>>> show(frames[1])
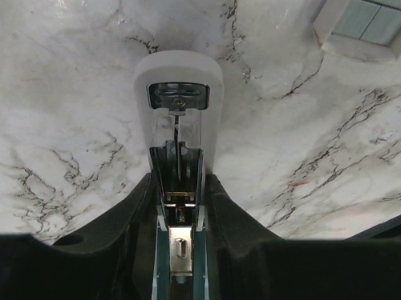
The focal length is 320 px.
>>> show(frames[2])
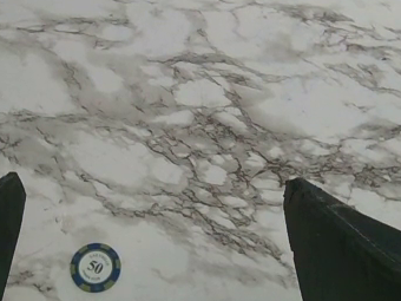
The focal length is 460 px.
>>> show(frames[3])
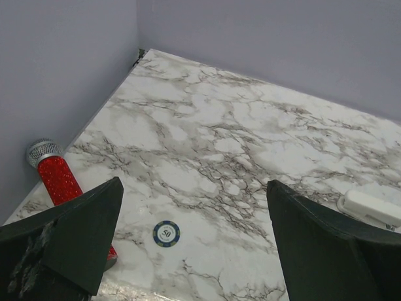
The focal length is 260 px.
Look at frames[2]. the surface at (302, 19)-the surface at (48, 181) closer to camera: the surface at (48, 181)
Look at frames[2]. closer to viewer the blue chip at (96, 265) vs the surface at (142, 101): the blue chip at (96, 265)
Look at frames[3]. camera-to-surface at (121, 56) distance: 61.0 centimetres
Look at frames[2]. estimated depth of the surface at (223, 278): 38.1 centimetres
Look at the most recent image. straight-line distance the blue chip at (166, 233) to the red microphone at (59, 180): 17.2 centimetres
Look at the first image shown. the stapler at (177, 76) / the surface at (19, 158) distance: 10.6 centimetres
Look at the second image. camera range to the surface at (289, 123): 48.3 centimetres
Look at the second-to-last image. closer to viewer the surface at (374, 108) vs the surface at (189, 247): the surface at (189, 247)
